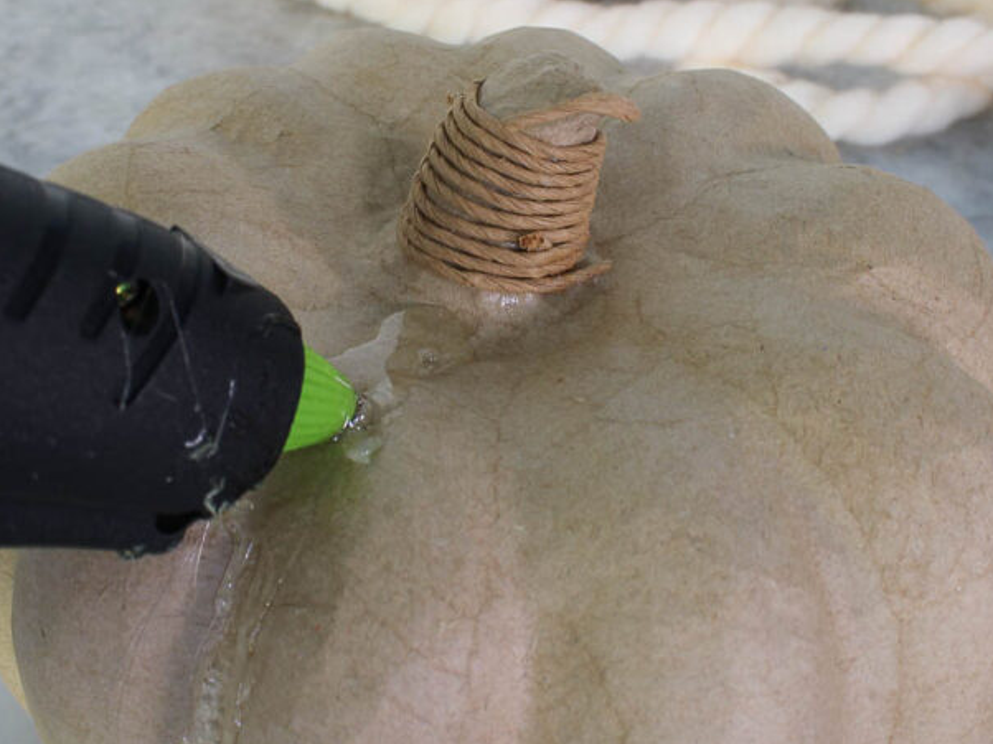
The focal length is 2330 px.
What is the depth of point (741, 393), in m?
0.363
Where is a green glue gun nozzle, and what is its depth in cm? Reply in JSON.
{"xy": [320, 404], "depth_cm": 33.7}
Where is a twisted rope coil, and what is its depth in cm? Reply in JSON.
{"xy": [508, 195], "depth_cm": 37.4}
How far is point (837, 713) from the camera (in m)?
0.352
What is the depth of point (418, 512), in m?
0.347
